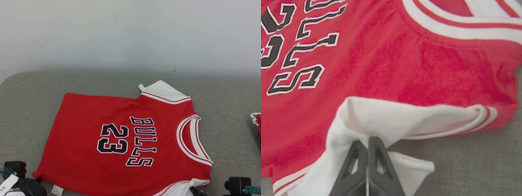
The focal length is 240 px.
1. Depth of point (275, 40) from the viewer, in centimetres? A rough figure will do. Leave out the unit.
25
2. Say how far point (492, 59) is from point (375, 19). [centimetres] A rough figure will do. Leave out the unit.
10
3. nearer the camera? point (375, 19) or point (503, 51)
point (503, 51)
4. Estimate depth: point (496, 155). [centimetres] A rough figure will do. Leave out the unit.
12
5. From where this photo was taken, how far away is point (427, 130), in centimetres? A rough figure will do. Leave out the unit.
12
